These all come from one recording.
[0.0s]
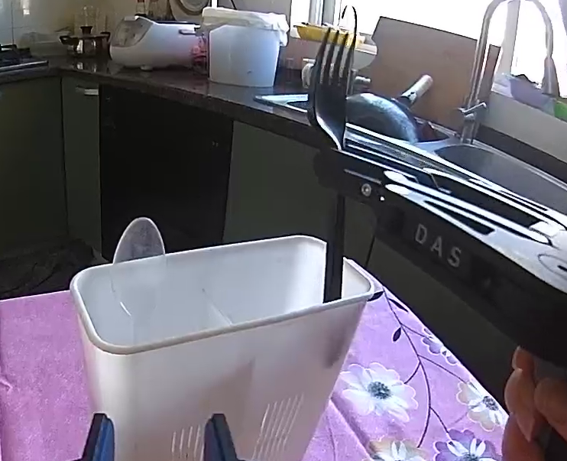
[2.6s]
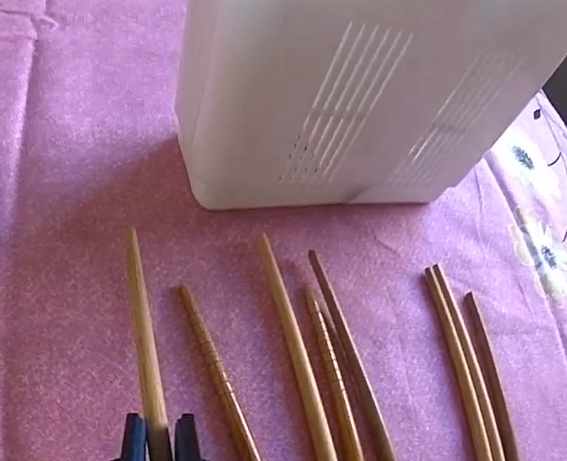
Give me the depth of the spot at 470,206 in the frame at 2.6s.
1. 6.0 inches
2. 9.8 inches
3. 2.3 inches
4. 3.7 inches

2. 9.8 inches

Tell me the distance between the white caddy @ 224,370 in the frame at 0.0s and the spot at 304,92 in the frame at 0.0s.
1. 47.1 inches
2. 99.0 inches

1. 47.1 inches

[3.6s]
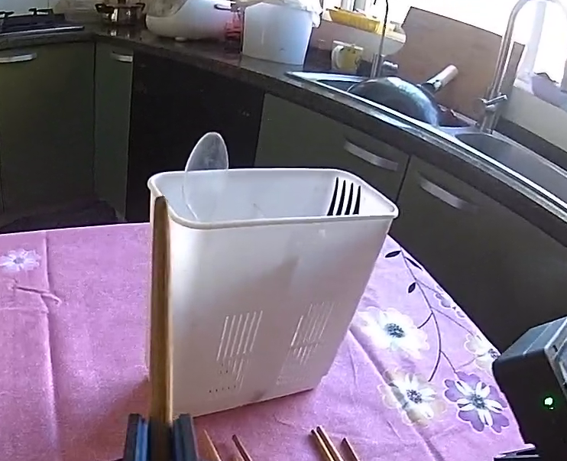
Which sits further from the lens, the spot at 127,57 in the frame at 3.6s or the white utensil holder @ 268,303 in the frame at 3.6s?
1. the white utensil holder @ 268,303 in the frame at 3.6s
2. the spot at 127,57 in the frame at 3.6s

2. the spot at 127,57 in the frame at 3.6s

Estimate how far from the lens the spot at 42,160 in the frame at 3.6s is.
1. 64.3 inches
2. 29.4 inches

1. 64.3 inches

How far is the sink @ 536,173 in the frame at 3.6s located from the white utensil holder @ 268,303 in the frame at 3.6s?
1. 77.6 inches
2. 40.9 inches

2. 40.9 inches

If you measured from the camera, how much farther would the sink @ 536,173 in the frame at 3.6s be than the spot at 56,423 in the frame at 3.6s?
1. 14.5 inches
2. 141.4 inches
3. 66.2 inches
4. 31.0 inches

4. 31.0 inches

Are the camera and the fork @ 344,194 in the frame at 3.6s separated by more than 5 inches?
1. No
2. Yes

2. Yes

